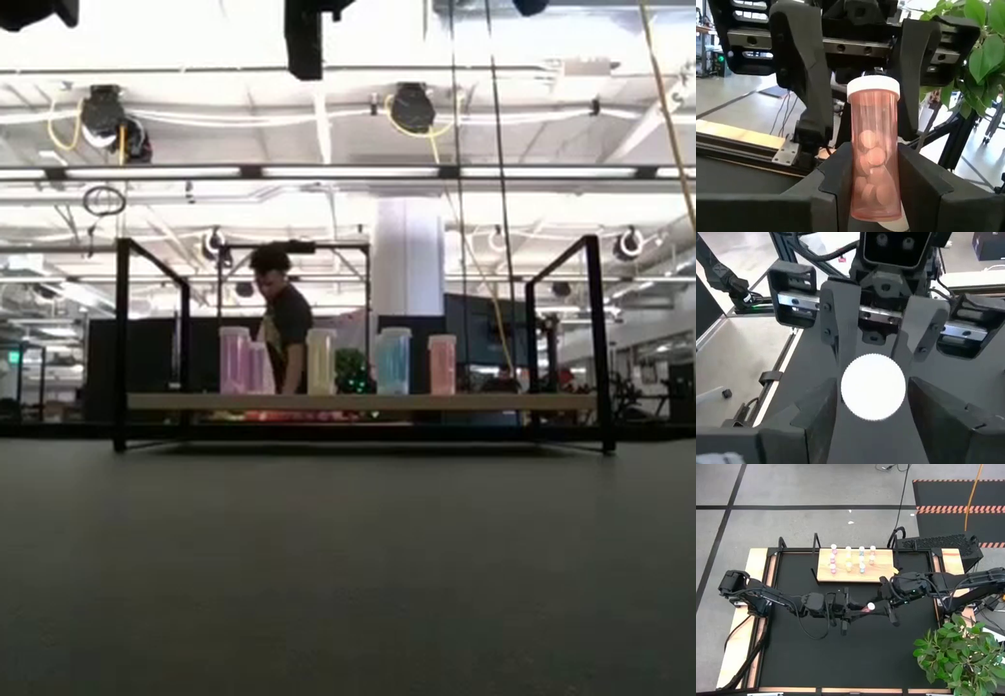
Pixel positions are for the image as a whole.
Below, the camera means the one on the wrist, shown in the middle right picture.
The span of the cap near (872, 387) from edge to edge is 2.6 centimetres.
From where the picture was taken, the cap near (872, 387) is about 8.4 centimetres away.
